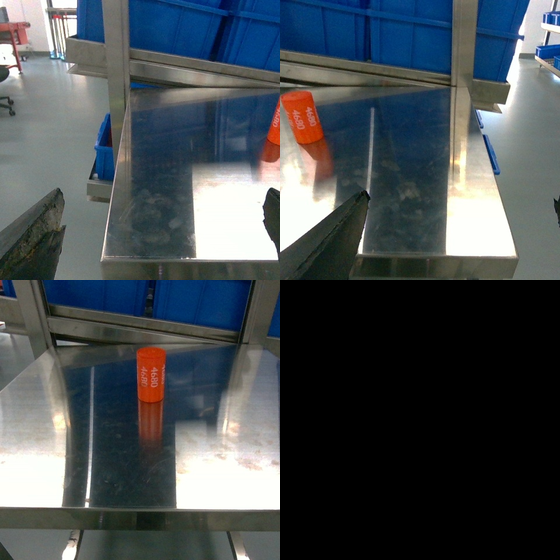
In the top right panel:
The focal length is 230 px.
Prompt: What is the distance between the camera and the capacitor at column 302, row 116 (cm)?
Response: The camera is 41.2 cm from the capacitor at column 302, row 116.

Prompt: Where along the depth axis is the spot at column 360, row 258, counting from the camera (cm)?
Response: About 23.6 cm from the camera.

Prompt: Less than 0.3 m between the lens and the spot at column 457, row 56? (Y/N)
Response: N

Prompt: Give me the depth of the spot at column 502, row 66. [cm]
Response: 74.6 cm from the camera.

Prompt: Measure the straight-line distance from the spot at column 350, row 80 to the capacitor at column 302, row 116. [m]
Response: 0.366 m or so.

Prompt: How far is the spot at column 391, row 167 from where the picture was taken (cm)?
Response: Roughly 36.5 cm from the viewpoint.

